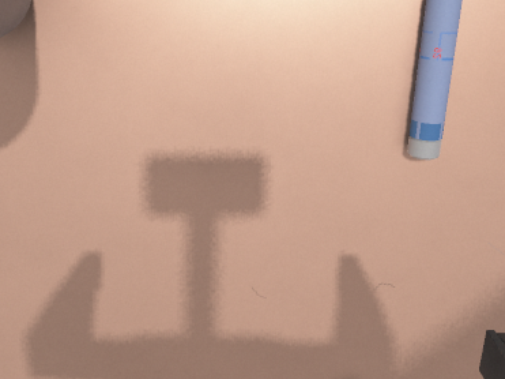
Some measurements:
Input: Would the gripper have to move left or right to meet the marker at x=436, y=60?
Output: Right.
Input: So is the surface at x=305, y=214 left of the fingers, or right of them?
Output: Right.
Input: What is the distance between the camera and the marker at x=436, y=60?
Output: 224 millimetres.
